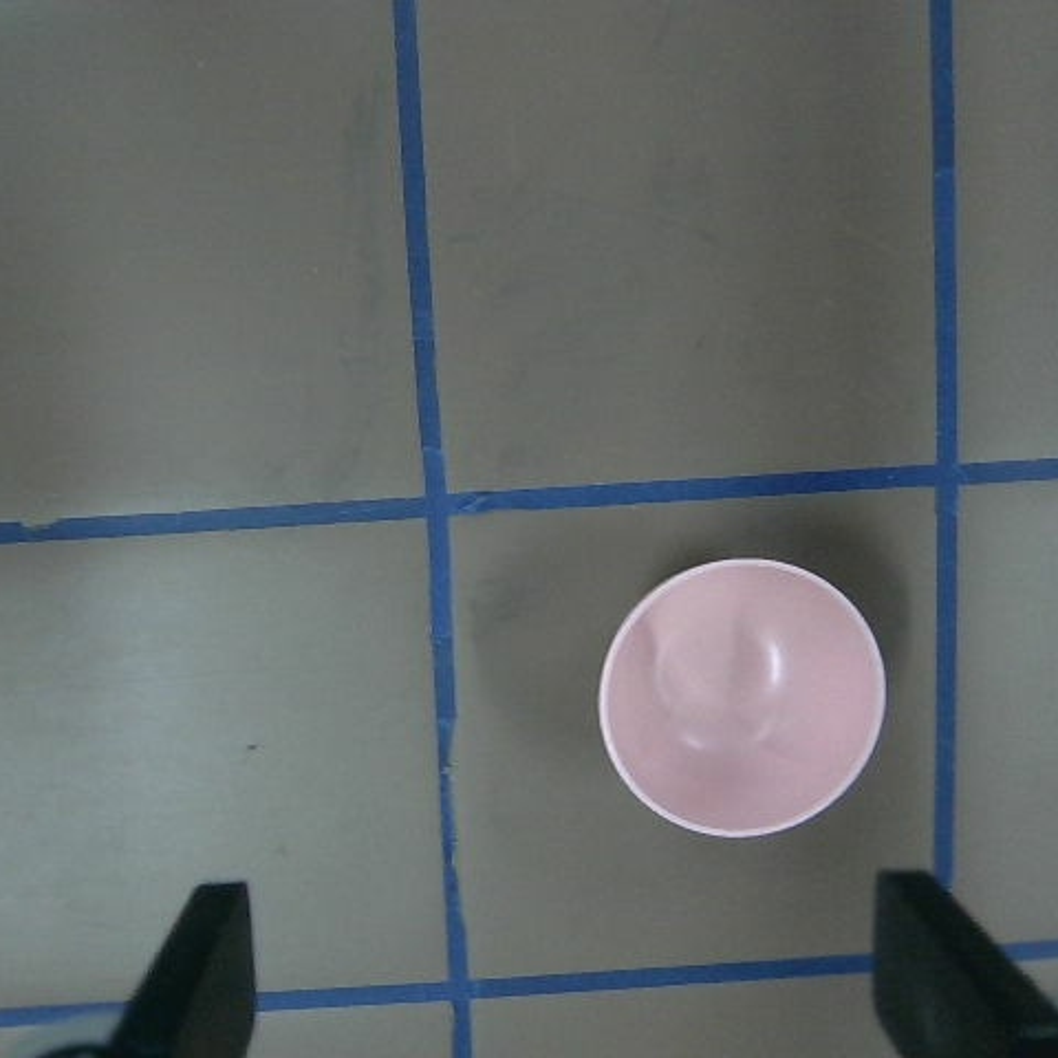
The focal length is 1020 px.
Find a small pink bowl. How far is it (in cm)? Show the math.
Location: (743, 688)
Endpoints: (600, 698), (884, 698)
Size in the image = 884 - 600 = 284 px
True size: about 12.1 cm
Distance from the camera = focal length * true size / size in the image = 1020 * 12.1 / 284 = 43.5 cm
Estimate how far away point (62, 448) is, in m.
0.467
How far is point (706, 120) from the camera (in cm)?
45.5
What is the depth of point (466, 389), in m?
0.468
